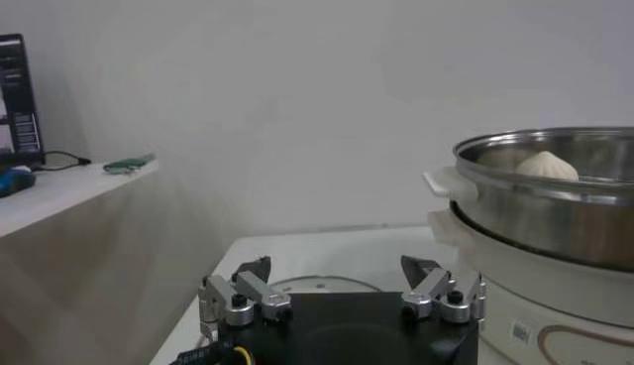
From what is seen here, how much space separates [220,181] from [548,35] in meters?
0.714

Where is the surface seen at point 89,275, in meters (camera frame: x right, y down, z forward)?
(-0.603, 0.234, 0.843)

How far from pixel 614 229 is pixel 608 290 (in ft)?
0.178

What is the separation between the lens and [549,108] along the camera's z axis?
63.0cm

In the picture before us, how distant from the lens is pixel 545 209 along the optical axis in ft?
0.906

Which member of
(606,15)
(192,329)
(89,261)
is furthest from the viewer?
(89,261)

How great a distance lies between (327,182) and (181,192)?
1.118ft

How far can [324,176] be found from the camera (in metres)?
0.713

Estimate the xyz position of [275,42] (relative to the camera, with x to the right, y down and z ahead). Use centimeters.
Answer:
(-8.8, -28.4, 64.5)

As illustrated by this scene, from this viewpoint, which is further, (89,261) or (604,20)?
(89,261)

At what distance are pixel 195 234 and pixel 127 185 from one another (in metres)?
0.195

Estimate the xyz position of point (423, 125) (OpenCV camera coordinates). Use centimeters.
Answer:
(21.1, -12.2, 66.3)

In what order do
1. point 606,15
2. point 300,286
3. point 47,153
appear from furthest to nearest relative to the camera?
point 47,153
point 606,15
point 300,286

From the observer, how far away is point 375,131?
67.6cm

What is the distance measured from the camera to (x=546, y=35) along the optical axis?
0.594m

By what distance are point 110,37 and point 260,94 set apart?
33.6cm

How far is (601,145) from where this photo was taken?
449mm

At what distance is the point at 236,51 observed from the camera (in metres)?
0.657

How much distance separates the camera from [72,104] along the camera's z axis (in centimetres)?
72.1

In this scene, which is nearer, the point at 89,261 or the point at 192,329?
the point at 192,329

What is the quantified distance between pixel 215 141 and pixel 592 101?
0.763 m

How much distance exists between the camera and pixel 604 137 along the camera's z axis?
447 mm

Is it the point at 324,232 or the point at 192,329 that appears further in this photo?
the point at 324,232
